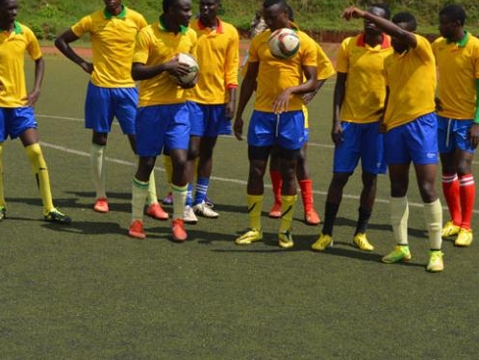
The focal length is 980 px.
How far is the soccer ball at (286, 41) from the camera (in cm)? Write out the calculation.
Opposite edges: (268, 43), (300, 43)
True size ≈ 26.8 cm
Size in the image = 300 - 268 = 32 px
Distance = focal length × true size / size in the image = 980 × 26.8 / 32 = 820.8 cm
